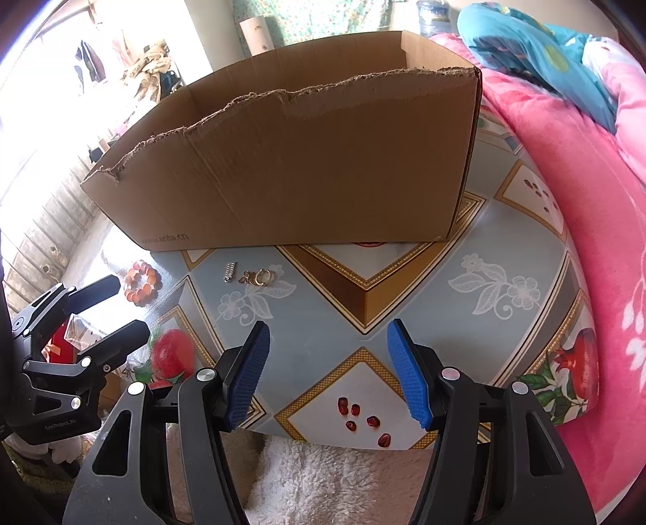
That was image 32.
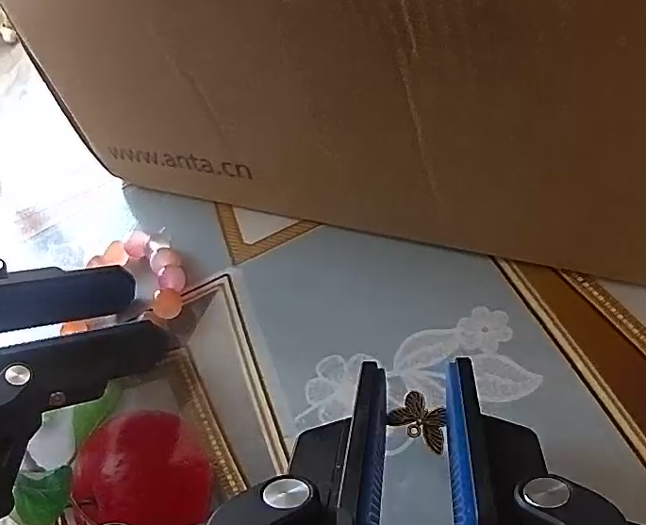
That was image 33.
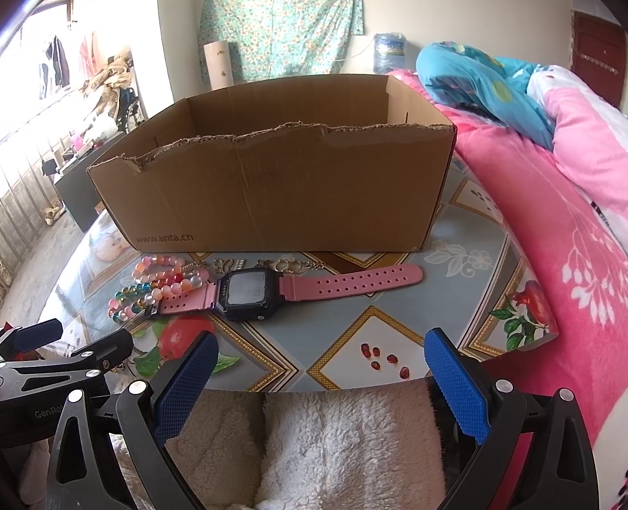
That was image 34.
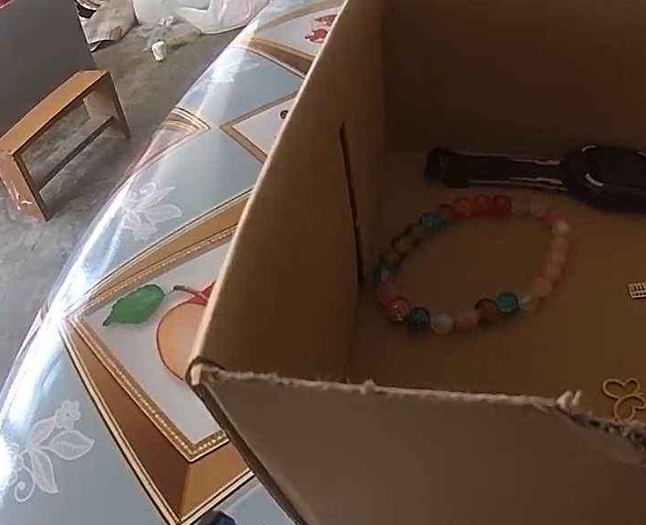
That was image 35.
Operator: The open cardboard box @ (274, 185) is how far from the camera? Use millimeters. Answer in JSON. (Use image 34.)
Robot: {"estimate_mm": 146}
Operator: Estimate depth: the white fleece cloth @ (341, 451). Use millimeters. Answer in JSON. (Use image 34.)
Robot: {"estimate_mm": 111}
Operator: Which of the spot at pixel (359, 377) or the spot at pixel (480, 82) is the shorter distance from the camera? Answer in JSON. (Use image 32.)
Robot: {"estimate": "spot at pixel (480, 82)"}
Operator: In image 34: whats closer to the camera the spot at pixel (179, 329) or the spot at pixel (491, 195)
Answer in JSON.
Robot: {"estimate": "spot at pixel (179, 329)"}
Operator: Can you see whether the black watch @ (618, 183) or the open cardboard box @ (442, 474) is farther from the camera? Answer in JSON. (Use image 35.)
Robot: {"estimate": "black watch"}
